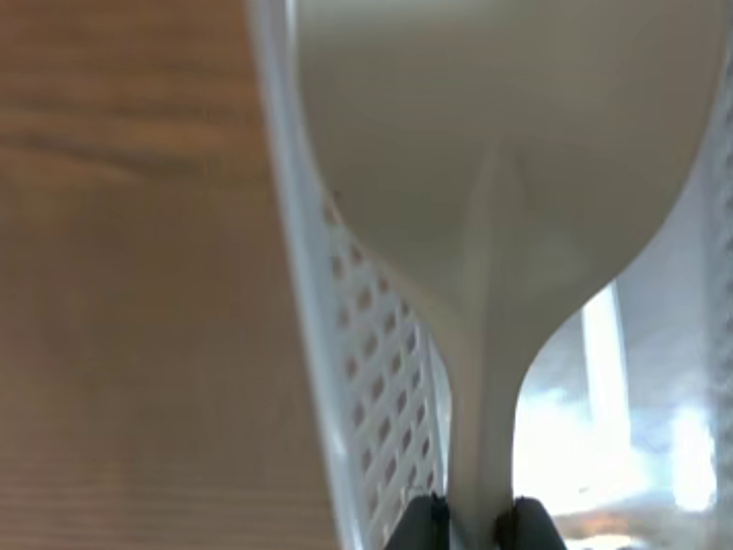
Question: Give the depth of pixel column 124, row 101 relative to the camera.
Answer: I'd say 26 centimetres.

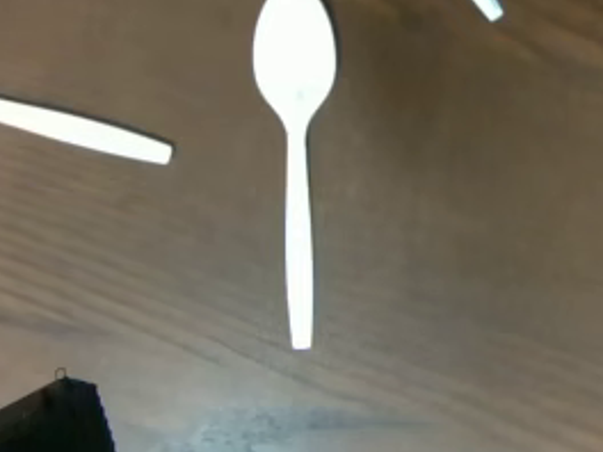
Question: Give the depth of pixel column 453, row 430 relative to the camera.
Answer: I'd say 34 centimetres.

